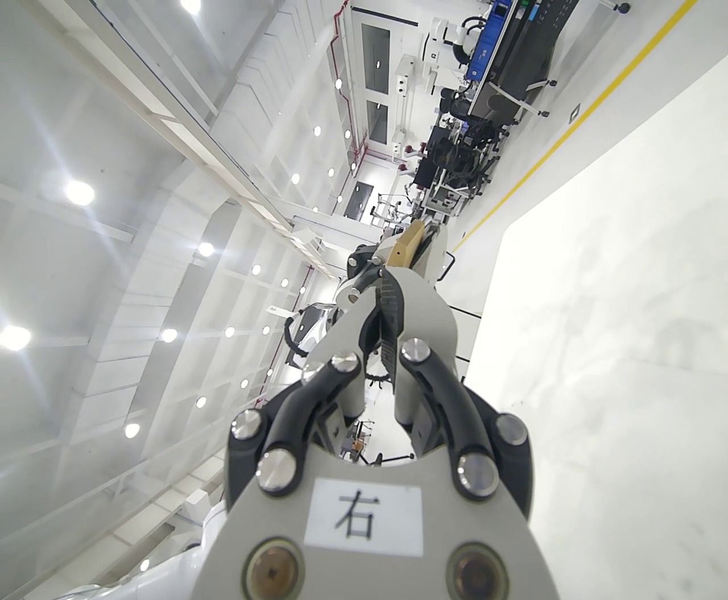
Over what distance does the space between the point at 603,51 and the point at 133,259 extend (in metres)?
5.240

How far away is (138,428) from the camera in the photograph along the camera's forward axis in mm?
4152

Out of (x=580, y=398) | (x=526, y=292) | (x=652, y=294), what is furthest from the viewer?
(x=526, y=292)

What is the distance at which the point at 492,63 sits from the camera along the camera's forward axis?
233.9 cm

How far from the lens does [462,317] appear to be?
2.132 meters

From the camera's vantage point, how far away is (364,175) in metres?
7.859

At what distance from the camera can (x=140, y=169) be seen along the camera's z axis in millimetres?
3463

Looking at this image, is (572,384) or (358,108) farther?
(358,108)

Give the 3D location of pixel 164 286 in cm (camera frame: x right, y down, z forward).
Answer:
(-297.6, 2.9, 388.0)

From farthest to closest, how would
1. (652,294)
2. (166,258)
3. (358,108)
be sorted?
(358,108) → (166,258) → (652,294)

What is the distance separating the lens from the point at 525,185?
2.501m

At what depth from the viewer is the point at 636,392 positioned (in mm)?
200

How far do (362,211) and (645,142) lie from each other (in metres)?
7.469

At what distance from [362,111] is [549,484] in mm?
9158

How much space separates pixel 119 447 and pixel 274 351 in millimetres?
4051

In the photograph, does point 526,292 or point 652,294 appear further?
point 526,292

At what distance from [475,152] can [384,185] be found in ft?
12.566

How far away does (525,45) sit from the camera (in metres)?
2.112

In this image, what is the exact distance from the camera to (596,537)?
0.596ft

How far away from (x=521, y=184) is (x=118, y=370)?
5.565m

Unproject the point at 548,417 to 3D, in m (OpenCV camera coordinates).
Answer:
(0.206, 0.150, 0.292)

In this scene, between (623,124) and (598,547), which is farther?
(623,124)

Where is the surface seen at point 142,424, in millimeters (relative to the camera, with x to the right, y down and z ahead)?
(-3720, 2344, 4198)
